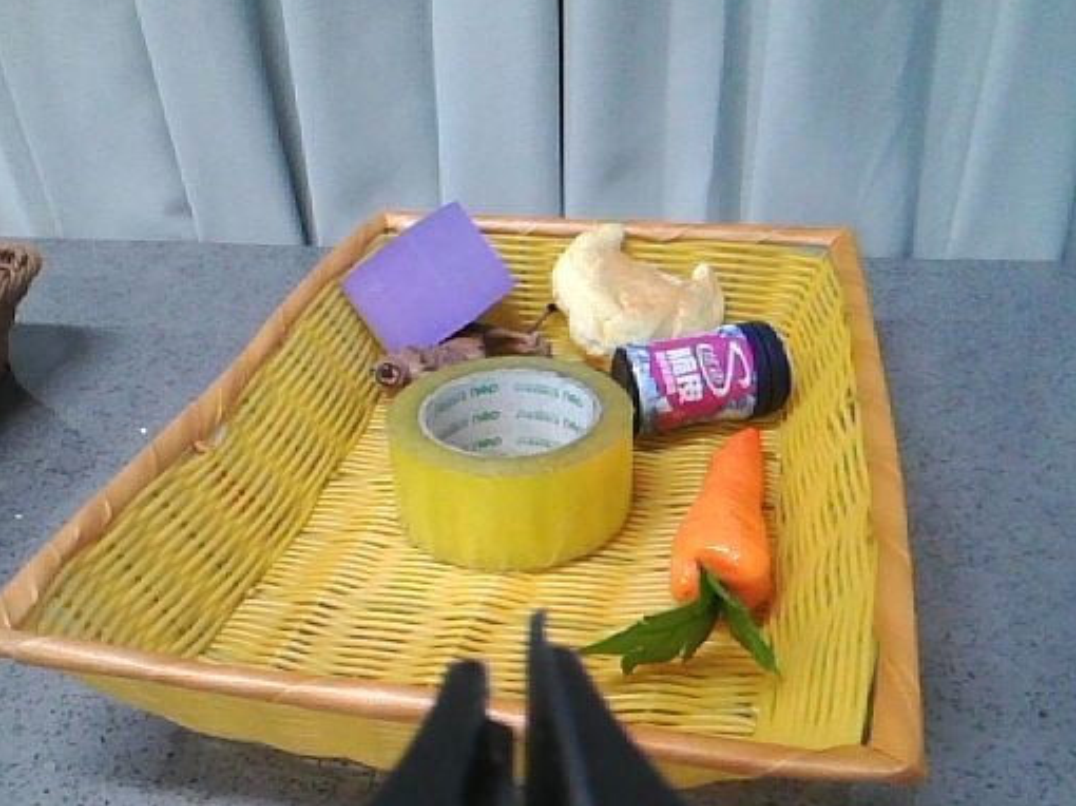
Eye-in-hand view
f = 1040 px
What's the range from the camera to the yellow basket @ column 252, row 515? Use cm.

46 centimeters

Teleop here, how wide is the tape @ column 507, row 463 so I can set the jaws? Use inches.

4 inches

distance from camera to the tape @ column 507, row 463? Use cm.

43 centimeters

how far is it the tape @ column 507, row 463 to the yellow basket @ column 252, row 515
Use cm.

12 centimeters

